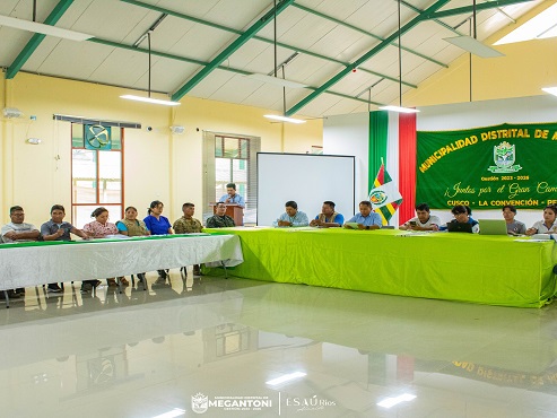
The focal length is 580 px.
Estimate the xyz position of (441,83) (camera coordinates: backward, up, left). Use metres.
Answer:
(-13.32, 2.86, -3.70)

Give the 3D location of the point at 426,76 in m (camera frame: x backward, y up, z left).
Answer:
(-13.30, 3.02, -3.36)

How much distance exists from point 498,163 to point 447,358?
22.0 feet

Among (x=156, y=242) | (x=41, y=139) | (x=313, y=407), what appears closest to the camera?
(x=313, y=407)

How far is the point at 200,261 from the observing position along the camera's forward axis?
6.71 m

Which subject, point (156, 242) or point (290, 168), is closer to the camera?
point (156, 242)

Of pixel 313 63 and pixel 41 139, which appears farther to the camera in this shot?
pixel 313 63

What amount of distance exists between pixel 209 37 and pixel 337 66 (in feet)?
10.5

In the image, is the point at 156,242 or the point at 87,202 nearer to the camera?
the point at 156,242

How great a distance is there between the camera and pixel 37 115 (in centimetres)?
877

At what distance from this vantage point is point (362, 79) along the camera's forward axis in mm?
12328

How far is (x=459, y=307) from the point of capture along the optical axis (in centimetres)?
535

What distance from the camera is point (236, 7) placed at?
8.66 meters

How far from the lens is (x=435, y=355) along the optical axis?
12.3 feet

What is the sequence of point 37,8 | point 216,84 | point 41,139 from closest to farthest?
point 37,8
point 41,139
point 216,84

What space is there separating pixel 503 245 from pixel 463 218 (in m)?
0.91

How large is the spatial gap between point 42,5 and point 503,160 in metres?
7.28

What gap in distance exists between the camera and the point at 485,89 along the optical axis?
41.7ft

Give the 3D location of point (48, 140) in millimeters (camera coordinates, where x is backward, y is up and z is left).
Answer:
(-8918, 1061, 3577)

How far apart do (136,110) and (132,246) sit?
474cm

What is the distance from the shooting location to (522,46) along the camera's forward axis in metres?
12.2

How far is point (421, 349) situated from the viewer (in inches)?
153

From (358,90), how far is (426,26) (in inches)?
87.0
